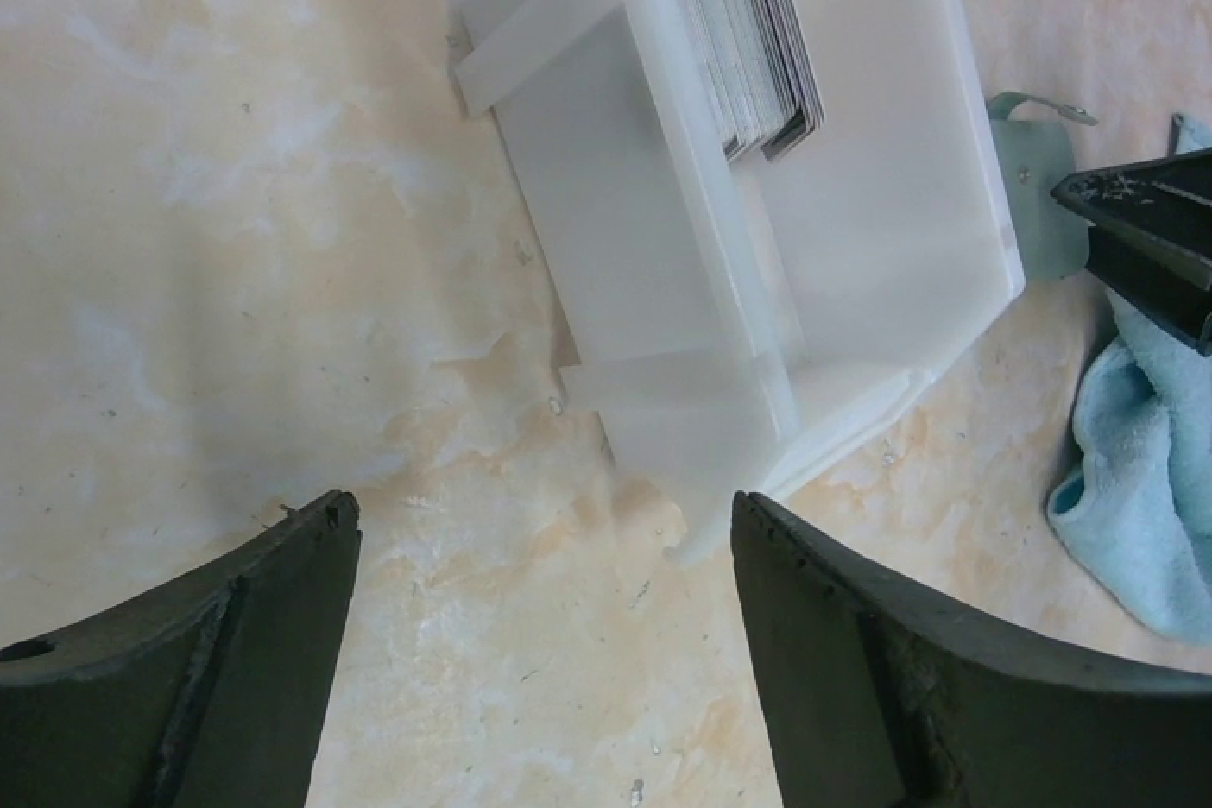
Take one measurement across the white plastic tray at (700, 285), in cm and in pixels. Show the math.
Real size ~ 13.2 cm
Edges: (556, 286), (990, 137)
Apparent size = sqrt((990 - 556)**2 + (286 - 137)**2) = 459 px
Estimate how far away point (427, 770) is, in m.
0.204
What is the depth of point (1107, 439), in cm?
39.0
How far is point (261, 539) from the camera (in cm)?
11.9
